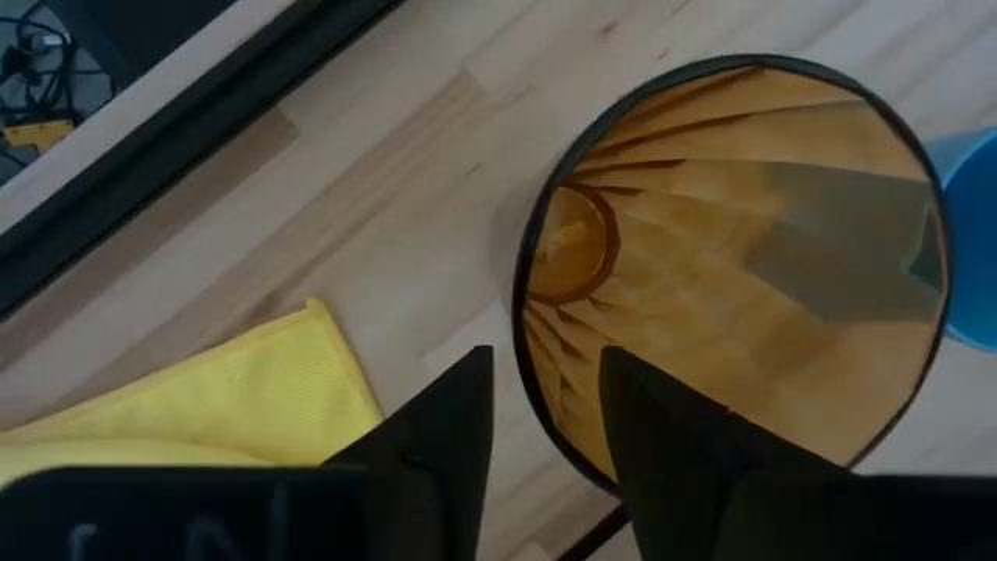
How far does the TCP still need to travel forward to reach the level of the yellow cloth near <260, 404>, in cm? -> 11 centimeters.
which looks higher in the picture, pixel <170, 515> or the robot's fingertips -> The robot's fingertips.
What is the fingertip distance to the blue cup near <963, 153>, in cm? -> 16 centimeters.
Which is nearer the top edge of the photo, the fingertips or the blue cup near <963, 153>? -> The blue cup near <963, 153>.
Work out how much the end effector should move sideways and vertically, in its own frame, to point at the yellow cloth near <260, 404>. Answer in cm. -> 13 centimeters to the left and 8 centimeters down.
